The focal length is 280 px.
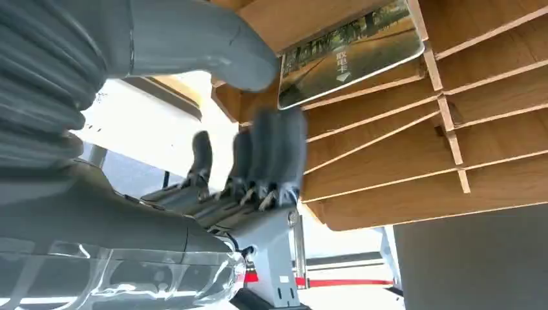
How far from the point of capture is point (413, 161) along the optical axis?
17.0 cm

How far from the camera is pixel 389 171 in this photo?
0.576 feet

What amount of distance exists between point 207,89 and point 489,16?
215mm

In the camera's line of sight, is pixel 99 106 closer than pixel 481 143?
No

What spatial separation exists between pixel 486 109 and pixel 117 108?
0.881 ft

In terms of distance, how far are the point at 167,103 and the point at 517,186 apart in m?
0.265

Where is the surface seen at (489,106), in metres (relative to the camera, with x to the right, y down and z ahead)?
(0.105, -0.025, 0.135)

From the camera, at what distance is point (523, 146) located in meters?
0.142

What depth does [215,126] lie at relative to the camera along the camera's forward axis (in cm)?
32.2

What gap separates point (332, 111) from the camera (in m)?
0.161

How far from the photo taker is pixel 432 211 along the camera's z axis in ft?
0.582

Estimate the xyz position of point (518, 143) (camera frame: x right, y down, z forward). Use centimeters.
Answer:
(12.7, -0.7, 14.4)

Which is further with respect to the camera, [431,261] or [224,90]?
[431,261]

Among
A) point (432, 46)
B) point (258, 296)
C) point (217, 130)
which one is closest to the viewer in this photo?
point (432, 46)

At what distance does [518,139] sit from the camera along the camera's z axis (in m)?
0.144

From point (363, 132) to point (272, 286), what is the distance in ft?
4.085

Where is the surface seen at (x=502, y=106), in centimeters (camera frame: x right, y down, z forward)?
(10.9, -2.4, 13.2)

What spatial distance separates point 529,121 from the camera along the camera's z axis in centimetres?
14.4

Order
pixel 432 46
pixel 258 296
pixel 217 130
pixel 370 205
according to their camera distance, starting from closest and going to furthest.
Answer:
pixel 432 46, pixel 370 205, pixel 217 130, pixel 258 296

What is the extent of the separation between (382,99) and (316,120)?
38 millimetres

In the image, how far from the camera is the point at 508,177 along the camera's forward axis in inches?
6.34

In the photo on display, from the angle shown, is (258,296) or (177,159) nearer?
(177,159)

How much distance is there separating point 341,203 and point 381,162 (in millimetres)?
48
